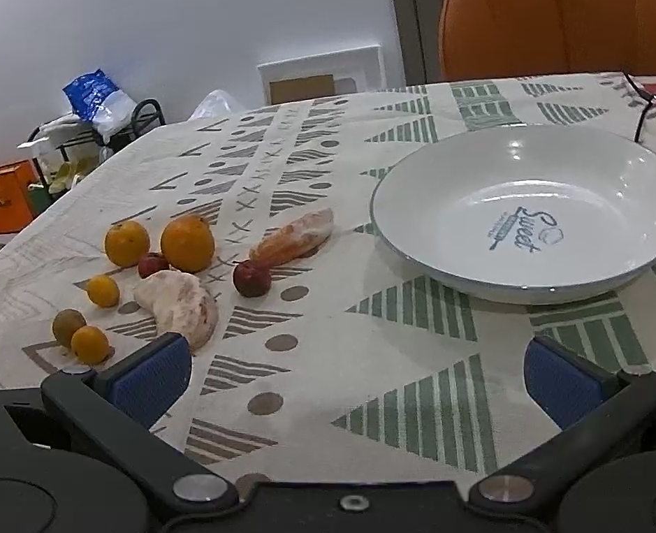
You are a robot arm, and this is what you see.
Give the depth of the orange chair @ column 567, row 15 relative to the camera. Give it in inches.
30.3 in
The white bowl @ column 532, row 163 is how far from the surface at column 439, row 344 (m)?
0.185 m
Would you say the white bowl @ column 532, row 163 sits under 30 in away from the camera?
yes
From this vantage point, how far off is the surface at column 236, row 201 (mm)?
451 mm
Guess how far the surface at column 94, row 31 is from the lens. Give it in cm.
186.7 cm
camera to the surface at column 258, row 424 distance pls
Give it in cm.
25.3 cm
